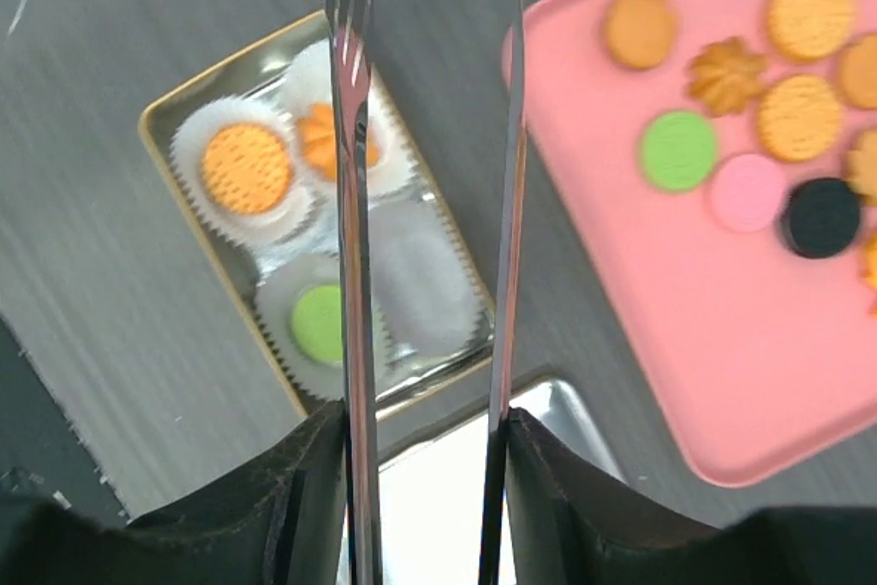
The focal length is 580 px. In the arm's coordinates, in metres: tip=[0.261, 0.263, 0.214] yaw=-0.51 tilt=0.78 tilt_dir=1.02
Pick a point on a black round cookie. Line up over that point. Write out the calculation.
Black round cookie: at (824, 207)
Spot straight below the gripper: (420, 347)
Error right in the image ≈ 0.229 m
Error up in the image ≈ 0.082 m
Image right, in the arm's axes = (cos(yaw), sin(yaw)) = (cos(-0.51), sin(-0.51)) = (0.873, -0.488)
Image up, in the arm's axes = (-sin(yaw), cos(yaw)) = (0.488, 0.873)
Move = error right × image right + error up × image up = 0.229 × (0.873, -0.488) + 0.082 × (0.488, 0.873) = (0.240, -0.040) m
Target = tip + move = (0.261, 0.263) + (0.240, -0.040) = (0.501, 0.223) m
Distance to move = √(0.240² + (-0.040)²) = 0.243 m
Already lined up (within 0.02 m)? 0.243 ≥ 0.02, so no
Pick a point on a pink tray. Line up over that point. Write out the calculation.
Pink tray: at (767, 361)
Spot straight below the gripper: (420, 347)
Error right in the image ≈ 0.212 m
Error up in the image ≈ -0.009 m
Image right, in the arm's axes = (cos(yaw), sin(yaw)) = (cos(-0.51), sin(-0.51)) = (0.873, -0.488)
Image up, in the arm's axes = (-sin(yaw), cos(yaw)) = (0.488, 0.873)
Move = error right × image right + error up × image up = 0.212 × (0.873, -0.488) + (-0.009) × (0.488, 0.873) = (0.181, -0.111) m
Target = tip + move = (0.261, 0.263) + (0.181, -0.111) = (0.442, 0.152) m
Distance to move = √(0.181² + (-0.111)²) = 0.212 m
Already lined up (within 0.02 m)? 0.212 ≥ 0.02, so no
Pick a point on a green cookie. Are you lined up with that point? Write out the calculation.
Green cookie: at (678, 143)
Spot straight below the gripper: (420, 347)
Error right in the image ≈ 0.145 m
Error up in the image ≈ 0.116 m
Image right, in the arm's axes = (cos(yaw), sin(yaw)) = (cos(-0.51), sin(-0.51)) = (0.873, -0.488)
Image up, in the arm's axes = (-sin(yaw), cos(yaw)) = (0.488, 0.873)
Move = error right × image right + error up × image up = 0.145 × (0.873, -0.488) + 0.116 × (0.488, 0.873) = (0.183, 0.031) m
Target = tip + move = (0.261, 0.263) + (0.183, 0.031) = (0.444, 0.294) m
Distance to move = √(0.183² + 0.031²) = 0.186 m
Lined up (within 0.02 m)? 0.186 ≥ 0.02, so no
